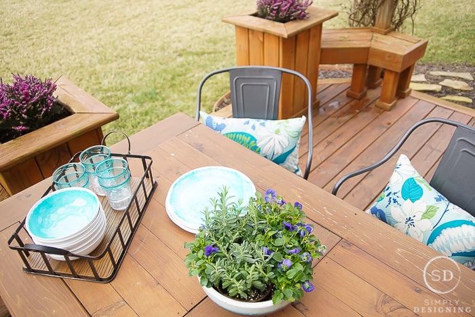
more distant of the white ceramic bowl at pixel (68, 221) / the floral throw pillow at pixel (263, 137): the floral throw pillow
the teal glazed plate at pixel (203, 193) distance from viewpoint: 1.44 meters
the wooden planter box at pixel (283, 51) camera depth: 2.55 meters
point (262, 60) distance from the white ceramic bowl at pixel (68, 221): 1.69 meters
